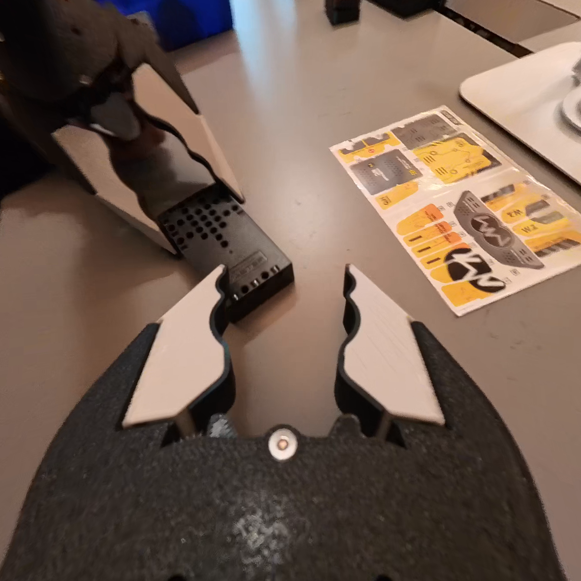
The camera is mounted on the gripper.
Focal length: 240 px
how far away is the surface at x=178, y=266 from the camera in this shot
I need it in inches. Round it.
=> The depth is 8 inches.
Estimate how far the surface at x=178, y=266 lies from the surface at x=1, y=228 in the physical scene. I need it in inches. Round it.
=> About 8 inches.
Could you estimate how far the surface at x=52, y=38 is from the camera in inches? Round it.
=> Its depth is about 6 inches.
